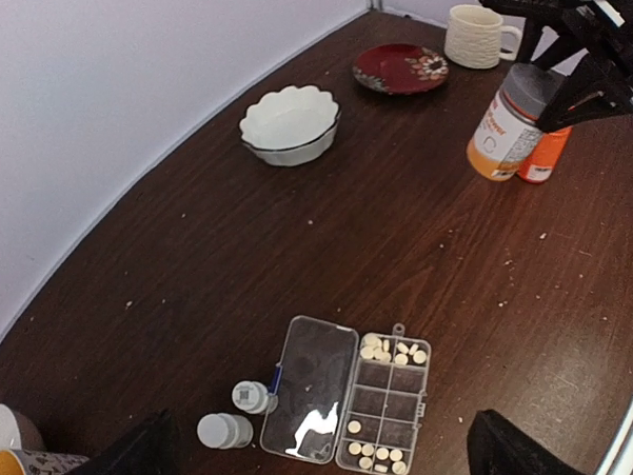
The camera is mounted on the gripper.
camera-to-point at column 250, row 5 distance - 21 in
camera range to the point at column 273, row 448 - 11 in
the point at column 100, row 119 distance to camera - 17 in
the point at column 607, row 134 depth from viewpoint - 16 in
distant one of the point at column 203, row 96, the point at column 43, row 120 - the point at column 203, row 96
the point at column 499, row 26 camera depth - 18 in
